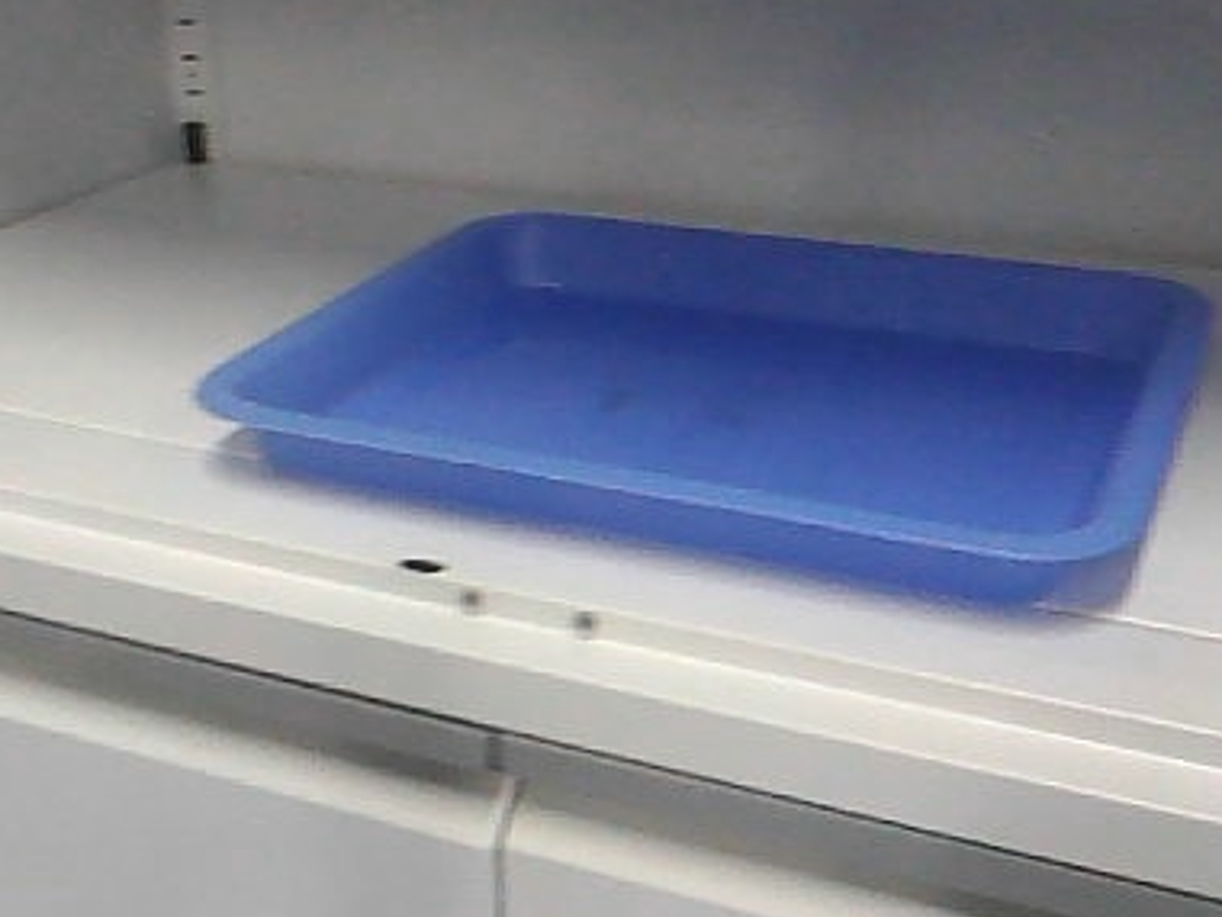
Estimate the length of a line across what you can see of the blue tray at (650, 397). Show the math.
Physical span ≈ 33.0 cm
Opposite edges: (236, 355), (1173, 452)
Span in pixels = √((1173 - 236)² + (452 - 355)²) = 942 px
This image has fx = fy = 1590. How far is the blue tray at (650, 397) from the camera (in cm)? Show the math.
Depth = focal length × physical span / span in pixels = 1590 × 33.0 / 942 = 55.7 cm
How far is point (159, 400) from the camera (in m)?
0.640
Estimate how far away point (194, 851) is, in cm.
56.5
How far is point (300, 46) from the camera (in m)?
0.897
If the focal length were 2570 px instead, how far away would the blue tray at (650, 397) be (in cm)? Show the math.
Depth = focal length × physical span / span in pixels = 2570 × 33.0 / 942 = 90.0 cm
